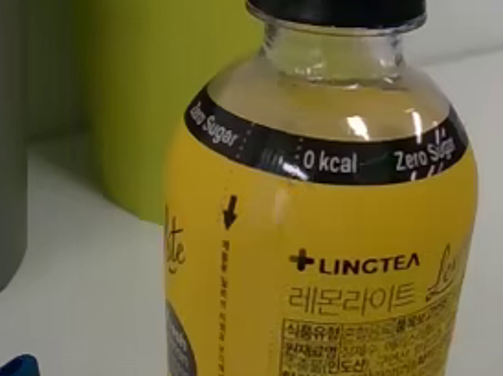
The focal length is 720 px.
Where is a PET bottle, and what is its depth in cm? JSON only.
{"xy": [322, 345], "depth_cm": 12.7}
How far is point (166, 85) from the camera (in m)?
0.361
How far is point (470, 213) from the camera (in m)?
0.134
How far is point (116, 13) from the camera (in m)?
0.352
